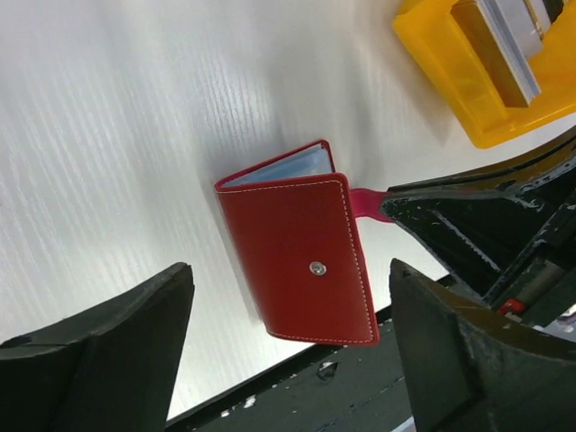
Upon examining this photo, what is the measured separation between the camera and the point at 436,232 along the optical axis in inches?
8.65

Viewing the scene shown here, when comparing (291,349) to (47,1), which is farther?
(291,349)

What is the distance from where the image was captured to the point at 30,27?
16.4 centimetres

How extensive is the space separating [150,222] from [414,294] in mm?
147

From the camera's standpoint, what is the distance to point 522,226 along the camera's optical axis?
7.12 inches

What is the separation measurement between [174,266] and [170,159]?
87mm

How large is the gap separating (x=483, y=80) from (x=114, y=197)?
0.754ft

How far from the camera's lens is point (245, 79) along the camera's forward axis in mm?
215

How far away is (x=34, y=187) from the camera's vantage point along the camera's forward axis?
0.587ft

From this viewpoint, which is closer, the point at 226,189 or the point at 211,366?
the point at 226,189

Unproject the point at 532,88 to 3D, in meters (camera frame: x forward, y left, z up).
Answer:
(0.245, -0.155, 0.081)

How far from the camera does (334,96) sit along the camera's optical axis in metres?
0.245

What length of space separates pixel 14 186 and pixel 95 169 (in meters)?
0.035

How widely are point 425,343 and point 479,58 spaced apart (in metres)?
0.204

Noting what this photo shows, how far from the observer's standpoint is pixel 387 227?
0.295 metres

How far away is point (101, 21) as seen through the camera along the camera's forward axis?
176mm

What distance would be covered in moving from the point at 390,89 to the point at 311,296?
0.151 meters

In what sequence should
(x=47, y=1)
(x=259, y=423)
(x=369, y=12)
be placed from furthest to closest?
(x=259, y=423), (x=369, y=12), (x=47, y=1)

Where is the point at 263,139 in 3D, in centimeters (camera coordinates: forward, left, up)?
(22.9, 1.5, 4.5)

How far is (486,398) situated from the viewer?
0.238 feet

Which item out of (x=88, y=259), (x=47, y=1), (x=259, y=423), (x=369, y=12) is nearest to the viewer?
(x=47, y=1)

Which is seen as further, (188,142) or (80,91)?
(188,142)

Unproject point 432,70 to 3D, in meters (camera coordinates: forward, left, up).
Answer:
(0.241, -0.089, 0.090)
